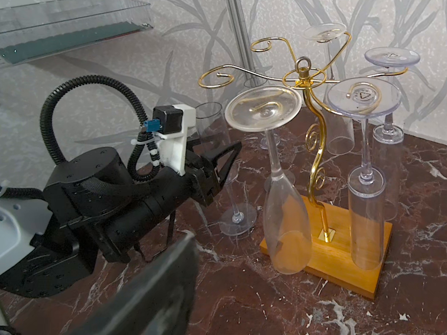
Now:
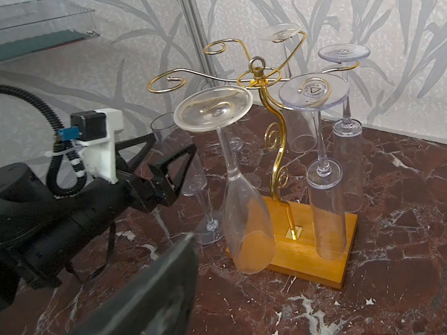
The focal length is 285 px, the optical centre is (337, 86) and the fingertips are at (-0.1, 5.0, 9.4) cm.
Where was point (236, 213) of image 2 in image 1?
[275, 211]
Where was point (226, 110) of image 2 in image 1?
[275, 110]
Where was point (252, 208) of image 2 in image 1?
[291, 208]
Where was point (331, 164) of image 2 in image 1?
[374, 172]
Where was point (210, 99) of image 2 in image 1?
[258, 98]
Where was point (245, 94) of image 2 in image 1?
[293, 95]
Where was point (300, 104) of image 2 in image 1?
[349, 109]
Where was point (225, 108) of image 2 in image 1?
[274, 108]
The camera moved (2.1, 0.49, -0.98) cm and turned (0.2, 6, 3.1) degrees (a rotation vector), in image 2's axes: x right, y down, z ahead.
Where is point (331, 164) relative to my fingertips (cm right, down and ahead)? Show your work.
Same point in image 1: (374, 172)
Lens distortion: small
With the camera's turn undone = (374, 172) rotated by (-0.2, -6, -3.1) degrees = (349, 171)
Shift in x = 349 − 331 = 18 px
Pixels from centre = 349 − 337 = 12 px
Depth = (focal length × move right − pixels from centre × move ahead) ÷ shift = (285 × 2.1 − 12 × (-0.98)) ÷ 18 = (598.5 − (-11.76)) ÷ 18 = 610.26 ÷ 18 = 33.9 cm
Right of the camera ≈ -0.7 cm
Down from the camera ≈ 8.7 cm
From the fingertips = (right, down, depth) − fingertips = (-0.7, 8.7, 33.9) − (-0.1, 5.0, 9.4) = (-0.6, 3.7, 24.5) cm
Is that point where the fingertips would close? no
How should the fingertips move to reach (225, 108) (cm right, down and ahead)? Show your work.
Same point in image 1: (274, 108)
Lens distortion: small
With the camera's turn undone = (274, 108) rotated by (-0.2, -6, -3.1) degrees = (243, 114)
Shift in x = 243 − 225 = 18 px
Pixels from centre = 243 − 337 = -94 px
Depth = (focal length × move right − pixels from centre × move ahead) ÷ shift = (285 × 2.1 − (-94) × (-0.98)) ÷ 18 = (598.5 − 92.12) ÷ 18 = 506.38 ÷ 18 = 28.1 cm
Right of the camera ≈ -11.0 cm
Down from the camera ≈ 2.0 cm
From the fingertips = (right, down, depth) − fingertips = (-11.0, 2.0, 28.1) − (-0.1, 5.0, 9.4) = (-10.9, -3.0, 18.7) cm
Is that point where the fingertips would close? no
